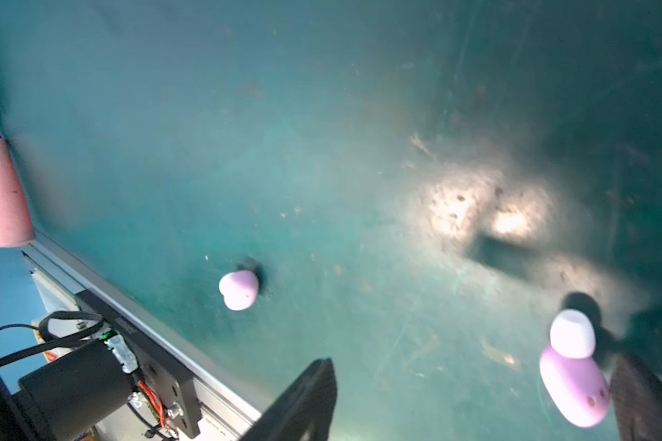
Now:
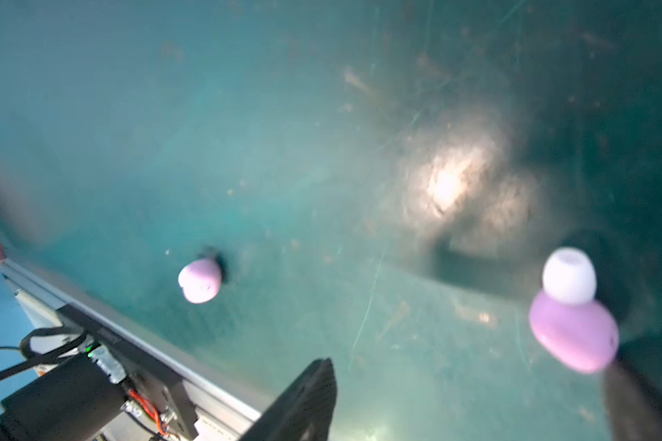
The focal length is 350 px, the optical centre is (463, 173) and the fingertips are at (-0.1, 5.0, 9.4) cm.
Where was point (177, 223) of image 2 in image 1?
[222, 233]
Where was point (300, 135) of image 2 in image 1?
[360, 180]
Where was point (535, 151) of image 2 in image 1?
[573, 228]
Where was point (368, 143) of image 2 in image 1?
[424, 196]
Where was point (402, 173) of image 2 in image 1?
[451, 227]
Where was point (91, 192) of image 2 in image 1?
[138, 192]
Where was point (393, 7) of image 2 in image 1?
[465, 95]
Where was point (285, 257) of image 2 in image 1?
[325, 280]
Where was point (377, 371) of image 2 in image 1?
[398, 394]
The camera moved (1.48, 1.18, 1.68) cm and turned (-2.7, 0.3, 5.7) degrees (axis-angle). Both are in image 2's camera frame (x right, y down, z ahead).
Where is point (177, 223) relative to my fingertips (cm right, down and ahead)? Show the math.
In image 1: (222, 233)
Lens distortion: small
Corrected for the turn = (222, 233) rotated by (2.7, -0.3, -5.7) degrees = (228, 240)
Disparity in x = 228 - 177 = 51 px
Pixels from centre = 228 - 463 = -235 px
Depth = (focal length * move right - pixels from centre * move ahead) / disparity = (350 * 1.48 - (-235) * 1.68) / 51 = (518 - (-394.8)) / 51 = 912.8 / 51 = 17.9 cm
Right of the camera: about -14.6 cm
Down from the camera: about 2.4 cm
Offset = (right, down, depth) - fingertips = (-14.6, 2.4, 17.9) - (-0.1, 5.0, 9.4) = (-14.5, -2.6, 8.5) cm
Between the fingers? no
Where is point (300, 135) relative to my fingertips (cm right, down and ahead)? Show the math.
In image 1: (360, 180)
Lens distortion: small
Corrected for the turn = (360, 180) rotated by (2.7, -0.3, -5.7) degrees = (358, 174)
Disparity in x = 358 - 300 = 58 px
Pixels from centre = 358 - 463 = -105 px
Depth = (focal length * move right - pixels from centre * move ahead) / disparity = (350 * 1.48 - (-105) * 1.68) / 58 = (518 - (-176.4)) / 58 = 694.4 / 58 = 12.0 cm
Right of the camera = (x - centre x) * depth / focal length = (300 - 463) * 12.0 / 350 = -5.6 cm
Down from the camera = (y - centre y) * depth / focal length = (135 - 173) * 12.0 / 350 = -1.3 cm
Offset = (right, down, depth) - fingertips = (-5.6, -1.3, 12.0) - (-0.1, 5.0, 9.4) = (-5.5, -6.3, 2.6) cm
Between the fingers? no
